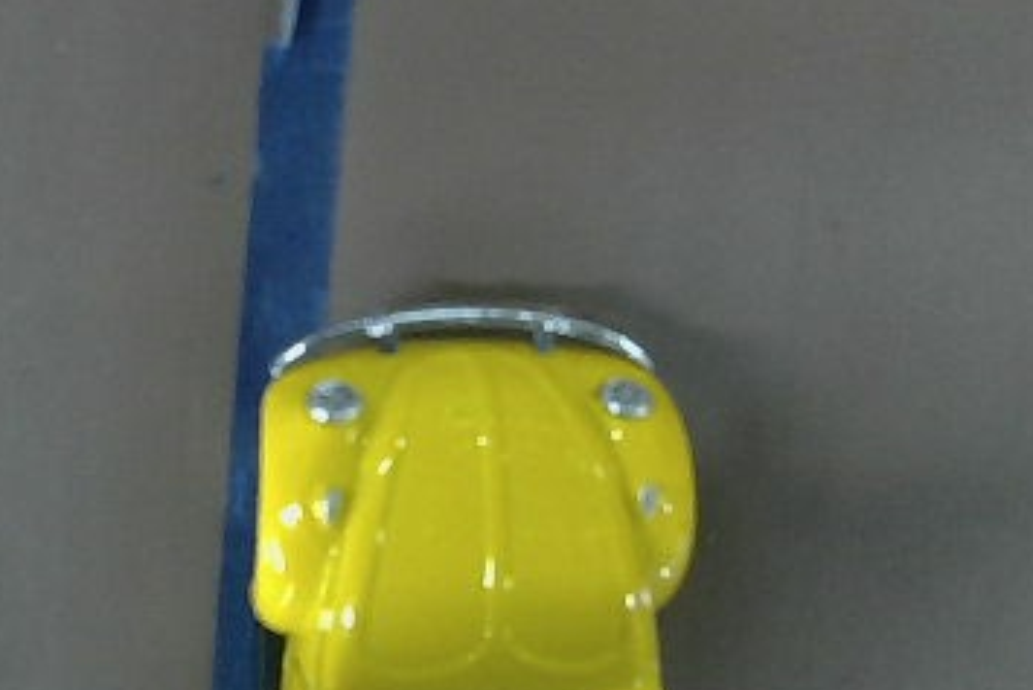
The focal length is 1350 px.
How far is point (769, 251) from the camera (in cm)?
15.9
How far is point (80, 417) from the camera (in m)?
0.156
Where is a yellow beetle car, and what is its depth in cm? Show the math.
Pixel: (478, 470)
Edge pixels: (280, 671), (659, 671)
Apparent size = 659 - 280 = 379 px
Real size ≈ 3.9 cm
Depth = focal length × real size / apparent size = 1350 × 3.9 / 379 = 13.9 cm
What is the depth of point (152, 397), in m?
0.157
